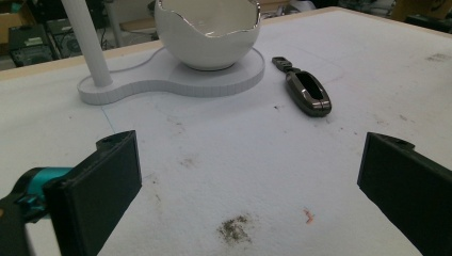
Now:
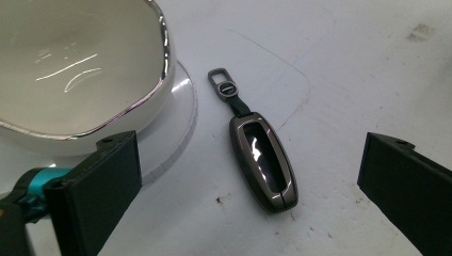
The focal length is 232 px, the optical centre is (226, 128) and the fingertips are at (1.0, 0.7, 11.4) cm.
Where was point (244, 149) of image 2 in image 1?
[295, 82]
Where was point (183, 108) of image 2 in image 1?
[255, 66]
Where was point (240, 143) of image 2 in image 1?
[293, 80]
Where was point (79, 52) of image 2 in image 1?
[205, 29]
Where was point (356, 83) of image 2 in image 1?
[381, 74]
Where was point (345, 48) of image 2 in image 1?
[373, 59]
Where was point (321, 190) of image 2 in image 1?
[350, 113]
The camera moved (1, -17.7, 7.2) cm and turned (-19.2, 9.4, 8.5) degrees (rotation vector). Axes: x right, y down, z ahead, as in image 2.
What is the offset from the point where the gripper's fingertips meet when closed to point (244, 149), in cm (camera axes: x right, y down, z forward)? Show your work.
Same point in image 1: (295, 82)
Lens distortion: small
With the camera's turn undone = (295, 82) rotated by (19.2, -9.4, -8.5) degrees = (247, -13)
Shift in y = -13 - 149 = -162 px
Pixels from centre = -13 - 128 = -141 px
Depth = (focal length · move down - pixels from centre · move ahead) / shift = (232 · (-17.7) - (-141) · 7.2) / (-162) = (-4106.4 - (-1015.2)) / (-162) = -3091.2 / (-162) = 19.1 cm
Right of the camera = (x - centre x) · depth / focal length = (244 - 226) · 19.1 / 232 = 1.5 cm
Down from the camera = (y - centre y) · depth / focal length = (149 - 128) · 19.1 / 232 = 1.7 cm
Offset = (right, down, depth) - fingertips = (1.5, 1.7, 19.1) - (1.0, 0.7, 11.4) = (0.5, 1.0, 7.7) cm
If I closed now, would that point be between the fingertips? no
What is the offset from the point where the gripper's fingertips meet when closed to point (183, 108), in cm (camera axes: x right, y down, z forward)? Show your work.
Same point in image 1: (255, 66)
Lens distortion: small
With the camera's turn undone = (255, 66) rotated by (19.2, -9.4, -8.5) degrees = (201, -30)
Shift in y = -30 - 108 = -138 px
Pixels from centre = -30 - 128 = -158 px
Depth = (focal length · move down - pixels from centre · move ahead) / shift = (232 · (-17.7) - (-158) · 7.2) / (-138) = (-4106.4 - (-1137.6)) / (-138) = -2968.8 / (-138) = 21.5 cm
Right of the camera = (x - centre x) · depth / focal length = (183 - 226) · 21.5 / 232 = -4.0 cm
Down from the camera = (y - centre y) · depth / focal length = (108 - 128) · 21.5 / 232 = -1.9 cm
Offset = (right, down, depth) - fingertips = (-4.0, -1.9, 21.5) - (1.0, 0.7, 11.4) = (-5.0, -2.6, 10.1) cm
If I closed now, would that point be between the fingertips? no
